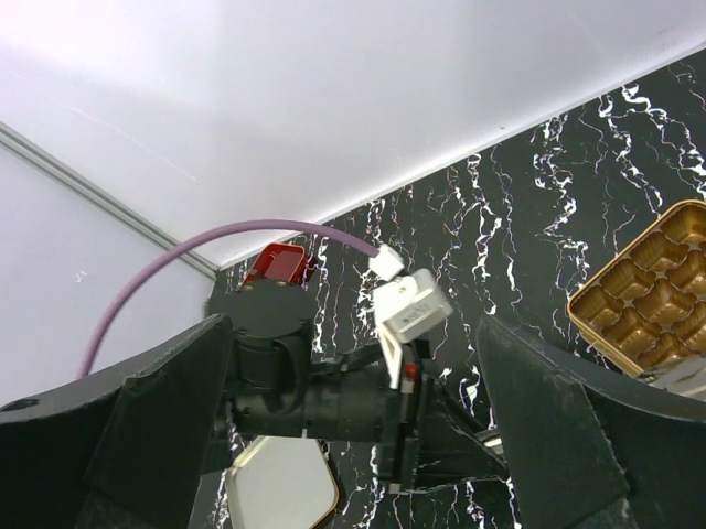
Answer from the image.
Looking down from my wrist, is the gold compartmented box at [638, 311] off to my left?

no

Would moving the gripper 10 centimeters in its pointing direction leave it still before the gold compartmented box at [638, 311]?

yes

